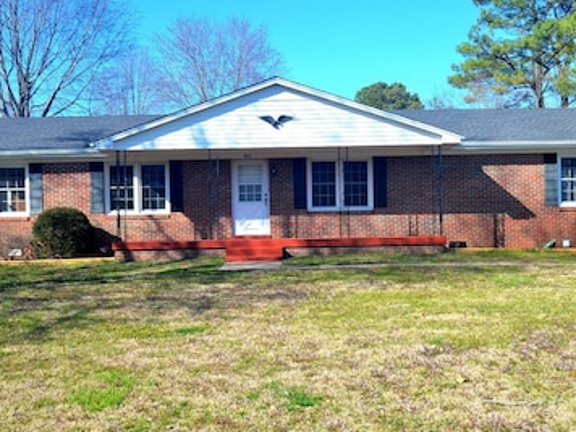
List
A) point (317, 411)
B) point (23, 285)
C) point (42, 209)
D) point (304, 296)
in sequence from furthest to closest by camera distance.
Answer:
point (42, 209)
point (23, 285)
point (304, 296)
point (317, 411)

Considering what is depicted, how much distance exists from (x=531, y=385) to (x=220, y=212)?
12.9 meters

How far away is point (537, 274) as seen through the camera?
35.0 feet

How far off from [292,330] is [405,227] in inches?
419

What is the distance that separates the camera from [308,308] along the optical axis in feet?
25.6

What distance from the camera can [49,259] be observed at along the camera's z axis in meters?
15.7

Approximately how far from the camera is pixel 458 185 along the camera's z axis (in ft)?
54.4

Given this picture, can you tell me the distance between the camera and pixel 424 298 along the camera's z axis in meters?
8.28

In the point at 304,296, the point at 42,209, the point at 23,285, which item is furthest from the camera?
the point at 42,209

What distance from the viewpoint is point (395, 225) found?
16.7 m

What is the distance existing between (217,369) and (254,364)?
317mm

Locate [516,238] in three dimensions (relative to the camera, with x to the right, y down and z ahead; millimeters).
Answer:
(5946, 594, 16555)

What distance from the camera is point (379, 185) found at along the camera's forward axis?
1664cm

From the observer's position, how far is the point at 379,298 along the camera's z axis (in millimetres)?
8368

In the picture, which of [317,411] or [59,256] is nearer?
[317,411]

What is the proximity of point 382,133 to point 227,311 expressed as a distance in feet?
27.7

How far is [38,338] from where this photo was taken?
6.43 meters

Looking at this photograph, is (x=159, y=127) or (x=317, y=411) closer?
(x=317, y=411)

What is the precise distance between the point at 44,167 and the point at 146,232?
3113 mm

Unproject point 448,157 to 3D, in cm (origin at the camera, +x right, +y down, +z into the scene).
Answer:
(417, -150, 1658)

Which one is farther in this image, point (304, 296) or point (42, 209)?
point (42, 209)

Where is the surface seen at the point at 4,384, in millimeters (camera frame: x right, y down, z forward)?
(-2145, 1273, 4826)

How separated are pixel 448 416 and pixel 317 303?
14.0 ft
